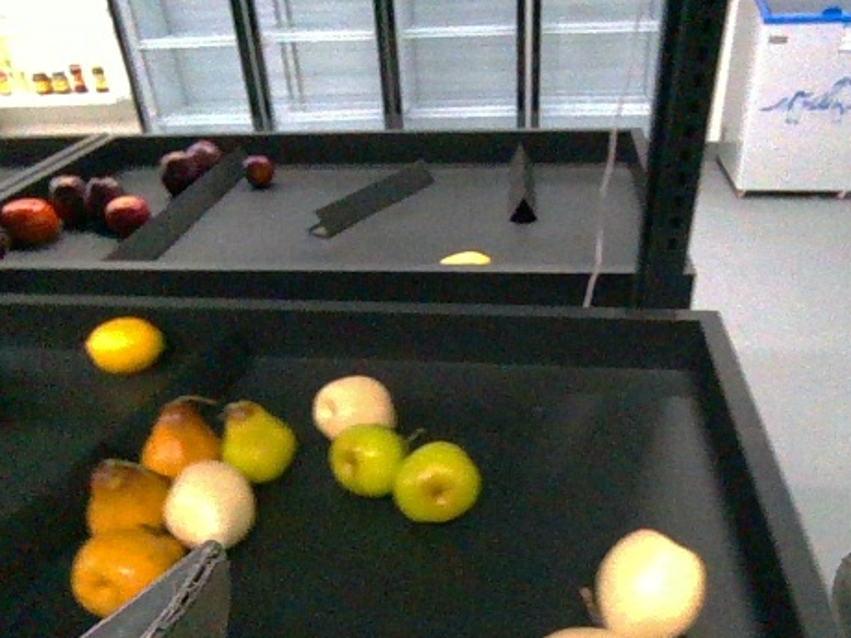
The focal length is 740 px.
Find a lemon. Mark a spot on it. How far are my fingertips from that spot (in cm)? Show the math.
Where the fingertips would meet: pixel (528, 573), depth ~ 10.0 cm
Lemon: pixel (123, 344), depth ~ 90.4 cm
Forward = object depth - fingertip depth = 90.4 - 10.0 = 80.4 cm
Right of the fingertips ~ -43.6 cm
Down from the fingertips ~ -10.1 cm
Straight-line distance = sqrt(forward**2 + right**2 + down**2) = sqrt(80.4**2 + (-43.6)**2 + (-10.1)**2) = 92.0 cm
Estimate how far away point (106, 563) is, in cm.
58.4
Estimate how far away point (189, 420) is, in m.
0.757
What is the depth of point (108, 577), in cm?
57.8
